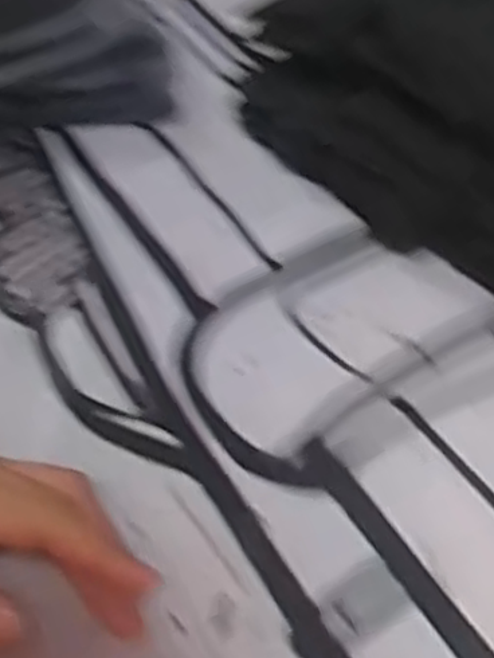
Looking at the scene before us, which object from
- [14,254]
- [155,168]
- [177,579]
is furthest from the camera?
[155,168]

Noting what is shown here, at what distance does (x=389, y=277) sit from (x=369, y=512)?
5.50 inches

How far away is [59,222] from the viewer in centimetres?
52.2

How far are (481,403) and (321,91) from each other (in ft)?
0.618

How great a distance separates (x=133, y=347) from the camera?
0.463 m

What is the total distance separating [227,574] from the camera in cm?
39.8

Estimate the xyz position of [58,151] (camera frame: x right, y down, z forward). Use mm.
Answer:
(-120, -113, 564)

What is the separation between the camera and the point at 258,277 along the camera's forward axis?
1.635 ft

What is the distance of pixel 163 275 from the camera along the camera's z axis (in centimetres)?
49.9

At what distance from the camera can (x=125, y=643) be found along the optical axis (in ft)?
1.206

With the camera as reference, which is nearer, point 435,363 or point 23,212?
point 435,363

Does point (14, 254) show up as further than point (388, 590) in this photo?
Yes

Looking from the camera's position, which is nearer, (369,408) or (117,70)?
(369,408)

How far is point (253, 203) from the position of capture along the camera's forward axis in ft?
1.749

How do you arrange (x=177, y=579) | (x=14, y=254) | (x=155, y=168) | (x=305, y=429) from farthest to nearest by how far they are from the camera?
1. (x=155, y=168)
2. (x=14, y=254)
3. (x=305, y=429)
4. (x=177, y=579)

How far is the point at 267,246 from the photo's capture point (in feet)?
1.691

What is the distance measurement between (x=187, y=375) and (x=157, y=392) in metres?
0.018

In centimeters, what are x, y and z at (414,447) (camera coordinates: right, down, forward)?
(7.7, 5.4, 43.9)

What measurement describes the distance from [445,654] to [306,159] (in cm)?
28.7

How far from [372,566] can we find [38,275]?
22.8 centimetres

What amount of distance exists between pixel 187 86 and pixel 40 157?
113mm

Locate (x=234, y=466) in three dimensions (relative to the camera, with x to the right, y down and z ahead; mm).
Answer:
(-6, 61, 421)

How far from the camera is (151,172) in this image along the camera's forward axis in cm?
55.2
